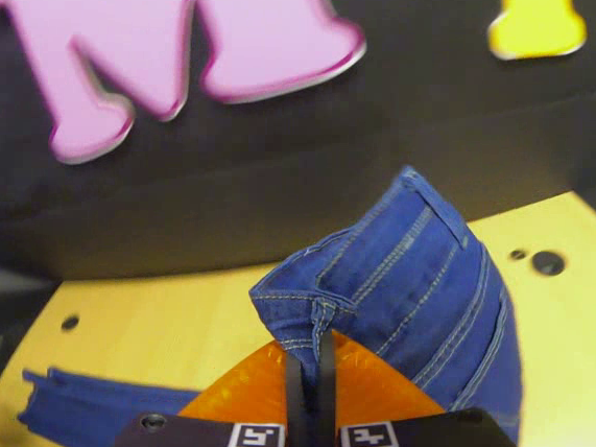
distance from camera to the surface at (x=172, y=47) (cm) = 27.3
the surface at (x=276, y=15) vs the surface at (x=456, y=93) farther = surface at (x=456, y=93)
distance from camera to the surface at (x=444, y=88) (cm) = 33.5
the surface at (x=33, y=189) camera depth (cm) = 41.7
direct distance the surface at (x=172, y=47)–the surface at (x=182, y=177) (cm) = 18.9
distance from the surface at (x=456, y=93) to the surface at (x=444, y=88) (cm) = 2.0
camera-to-surface at (x=233, y=218) distance (cm) = 45.9
the surface at (x=182, y=177) z distance from camera (cm) = 40.8
